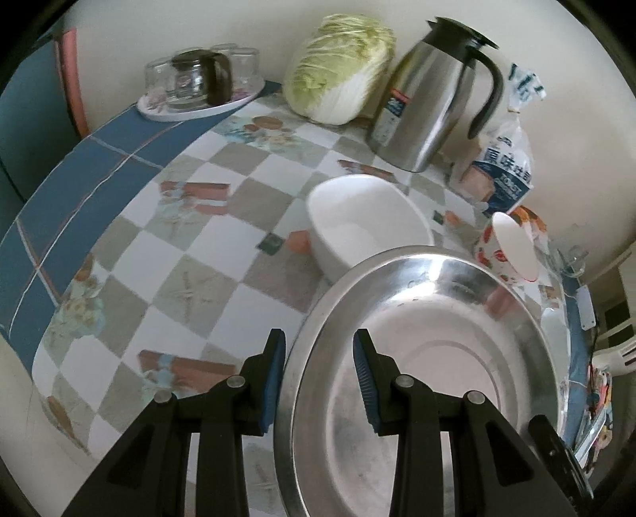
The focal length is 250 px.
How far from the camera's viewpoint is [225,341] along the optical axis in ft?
0.620

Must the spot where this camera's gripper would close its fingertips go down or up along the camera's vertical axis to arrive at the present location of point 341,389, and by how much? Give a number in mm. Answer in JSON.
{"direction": "down", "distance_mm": 31}

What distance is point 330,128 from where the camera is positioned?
1.212 feet

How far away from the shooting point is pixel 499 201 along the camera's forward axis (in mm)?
324

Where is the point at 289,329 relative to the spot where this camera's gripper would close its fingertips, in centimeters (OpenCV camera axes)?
(-2.3, 1.3, 7.7)

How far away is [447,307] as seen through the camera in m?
0.164

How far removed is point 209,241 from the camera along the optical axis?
227mm

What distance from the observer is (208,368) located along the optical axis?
175 mm

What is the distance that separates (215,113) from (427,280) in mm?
409

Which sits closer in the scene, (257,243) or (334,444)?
(334,444)

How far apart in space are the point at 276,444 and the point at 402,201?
229mm

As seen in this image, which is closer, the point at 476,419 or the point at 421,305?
the point at 476,419

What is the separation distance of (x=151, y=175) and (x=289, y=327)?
263 mm

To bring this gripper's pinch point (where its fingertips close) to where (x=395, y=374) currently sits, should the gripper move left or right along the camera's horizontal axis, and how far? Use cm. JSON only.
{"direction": "right", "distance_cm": 3.0}

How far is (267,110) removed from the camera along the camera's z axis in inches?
14.03

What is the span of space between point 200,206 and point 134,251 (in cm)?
9.0

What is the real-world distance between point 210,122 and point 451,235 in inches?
16.31

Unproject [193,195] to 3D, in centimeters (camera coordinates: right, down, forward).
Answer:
(-14.3, -9.1, 24.7)

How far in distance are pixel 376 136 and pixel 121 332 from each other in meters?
0.431

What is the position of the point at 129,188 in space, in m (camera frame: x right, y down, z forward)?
(-0.240, -0.109, 0.231)

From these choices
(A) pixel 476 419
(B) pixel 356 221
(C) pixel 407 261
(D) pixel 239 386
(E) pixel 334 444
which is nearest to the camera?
(A) pixel 476 419

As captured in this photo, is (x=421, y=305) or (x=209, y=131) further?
(x=209, y=131)

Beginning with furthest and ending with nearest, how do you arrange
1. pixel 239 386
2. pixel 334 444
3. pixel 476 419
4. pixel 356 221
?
pixel 356 221, pixel 334 444, pixel 239 386, pixel 476 419

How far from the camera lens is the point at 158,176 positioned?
248mm

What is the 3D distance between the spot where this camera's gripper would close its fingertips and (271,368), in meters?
0.045

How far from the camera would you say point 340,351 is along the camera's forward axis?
136 mm

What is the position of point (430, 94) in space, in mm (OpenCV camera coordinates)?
(161, -253, 248)
